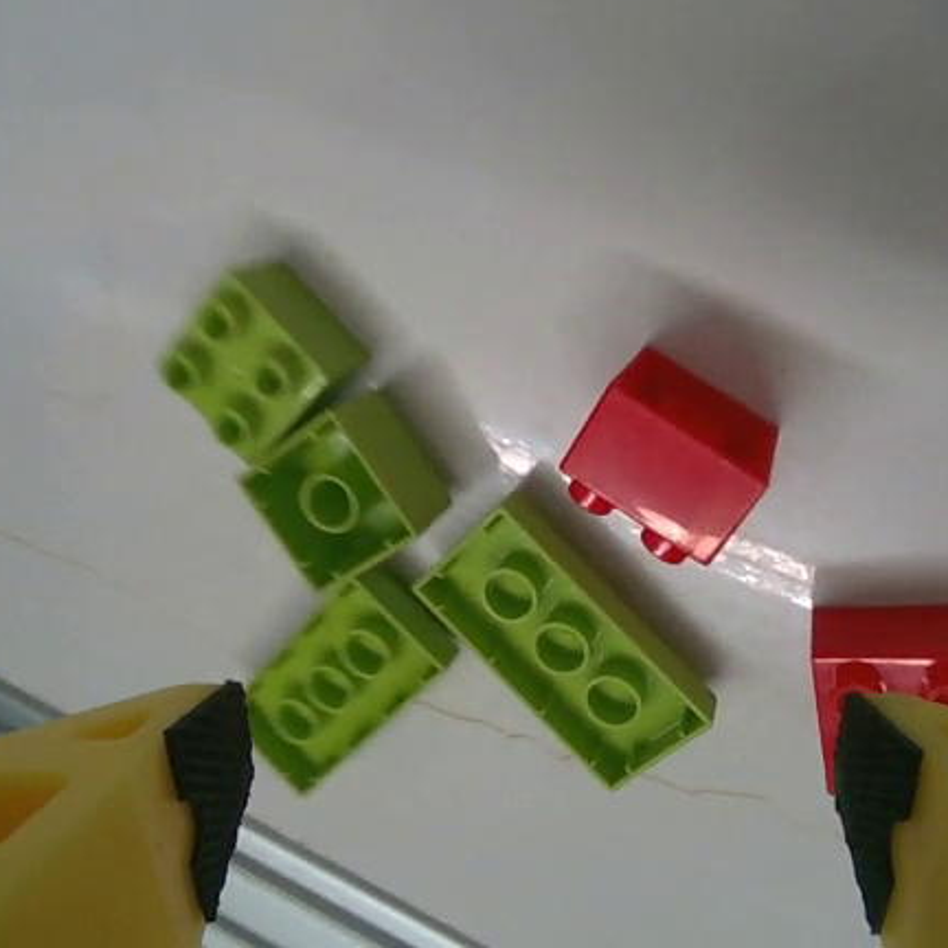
Using pixel coordinates with the origin at the top-left corner, does the lime green lego at (514, 591) have a larger x value than the red lego at (670, 453)? Answer: no
Cutting a strip off one side of this photo to lose the lime green lego at (514, 591) but keep the red lego at (670, 453), which side should I cut, left or right? Answer: left
